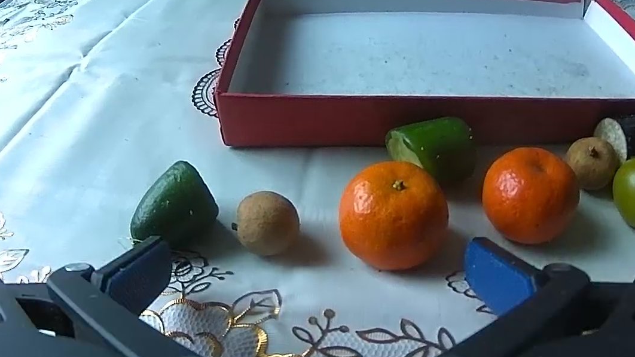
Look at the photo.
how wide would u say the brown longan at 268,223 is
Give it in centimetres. 2.5
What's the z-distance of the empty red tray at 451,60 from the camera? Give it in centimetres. 30.4
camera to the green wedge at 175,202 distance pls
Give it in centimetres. 17.2
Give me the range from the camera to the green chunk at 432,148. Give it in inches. 7.5
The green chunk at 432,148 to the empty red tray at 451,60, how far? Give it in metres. 0.134
